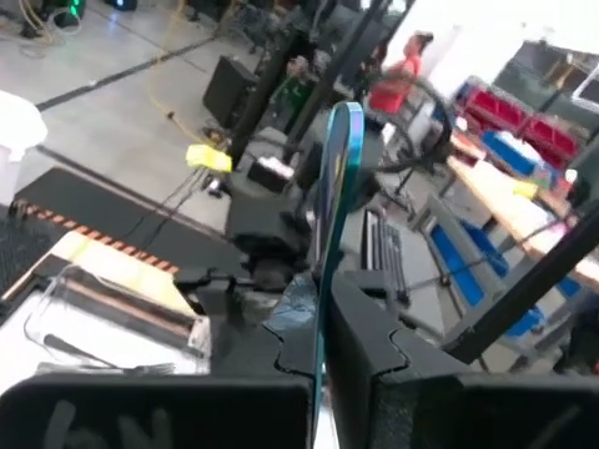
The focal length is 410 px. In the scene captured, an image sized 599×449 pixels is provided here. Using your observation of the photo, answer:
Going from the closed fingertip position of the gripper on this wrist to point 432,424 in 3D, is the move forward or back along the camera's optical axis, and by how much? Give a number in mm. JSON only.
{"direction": "back", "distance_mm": 67}

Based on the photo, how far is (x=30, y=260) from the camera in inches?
40.96

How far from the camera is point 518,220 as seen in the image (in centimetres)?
240.3

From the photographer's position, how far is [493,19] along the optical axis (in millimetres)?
5234

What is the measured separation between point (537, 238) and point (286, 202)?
2395 mm

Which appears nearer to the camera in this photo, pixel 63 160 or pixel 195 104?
pixel 63 160

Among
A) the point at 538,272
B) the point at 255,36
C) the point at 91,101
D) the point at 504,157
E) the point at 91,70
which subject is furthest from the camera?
the point at 255,36

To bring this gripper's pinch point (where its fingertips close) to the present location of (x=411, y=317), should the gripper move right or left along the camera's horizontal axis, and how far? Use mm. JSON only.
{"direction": "right", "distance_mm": 294}

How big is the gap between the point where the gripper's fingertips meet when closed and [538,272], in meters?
0.652

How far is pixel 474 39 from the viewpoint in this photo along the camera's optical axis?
17.882 ft

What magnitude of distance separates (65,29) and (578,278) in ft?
16.389

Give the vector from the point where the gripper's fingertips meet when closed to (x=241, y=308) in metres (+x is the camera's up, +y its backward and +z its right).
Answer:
(-0.048, -0.216, -0.051)

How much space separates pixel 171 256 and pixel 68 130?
137.7cm

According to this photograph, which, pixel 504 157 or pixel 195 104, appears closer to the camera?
pixel 195 104

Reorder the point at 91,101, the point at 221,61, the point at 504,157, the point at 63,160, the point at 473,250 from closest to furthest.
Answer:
the point at 63,160 < the point at 473,250 < the point at 91,101 < the point at 221,61 < the point at 504,157

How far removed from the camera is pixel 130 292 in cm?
75.6

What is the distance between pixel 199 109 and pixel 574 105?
4680 millimetres

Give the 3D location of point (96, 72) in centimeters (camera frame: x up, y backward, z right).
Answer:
(141.4, -365.6, -189.4)

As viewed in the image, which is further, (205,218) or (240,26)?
(240,26)

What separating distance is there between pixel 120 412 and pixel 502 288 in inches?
100.40

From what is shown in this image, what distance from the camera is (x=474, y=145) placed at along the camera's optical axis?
5.439 metres

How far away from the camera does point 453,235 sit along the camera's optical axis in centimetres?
286.2

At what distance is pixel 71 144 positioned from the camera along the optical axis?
8.589ft

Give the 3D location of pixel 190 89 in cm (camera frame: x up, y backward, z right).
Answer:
(156.4, -461.3, -126.8)

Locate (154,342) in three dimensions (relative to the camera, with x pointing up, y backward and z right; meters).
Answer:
(-0.212, -0.708, -0.262)

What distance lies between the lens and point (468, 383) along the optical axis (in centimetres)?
3.7

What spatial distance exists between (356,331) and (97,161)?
9.550 feet
